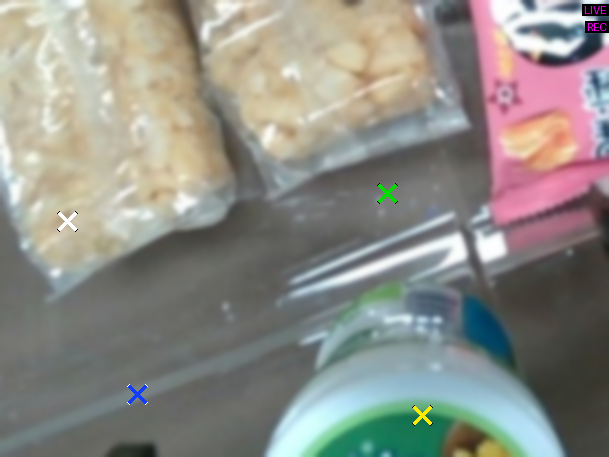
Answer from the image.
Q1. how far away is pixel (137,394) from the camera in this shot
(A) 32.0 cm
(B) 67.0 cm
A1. A

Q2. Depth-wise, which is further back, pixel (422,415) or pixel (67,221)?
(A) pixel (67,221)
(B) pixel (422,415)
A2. A

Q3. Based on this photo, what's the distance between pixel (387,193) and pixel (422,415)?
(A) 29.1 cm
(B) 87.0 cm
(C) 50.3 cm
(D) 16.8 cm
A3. D

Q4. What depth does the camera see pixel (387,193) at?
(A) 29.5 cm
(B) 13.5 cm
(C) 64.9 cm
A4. A

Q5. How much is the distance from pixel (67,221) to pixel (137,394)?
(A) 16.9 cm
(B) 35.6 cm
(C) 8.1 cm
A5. C

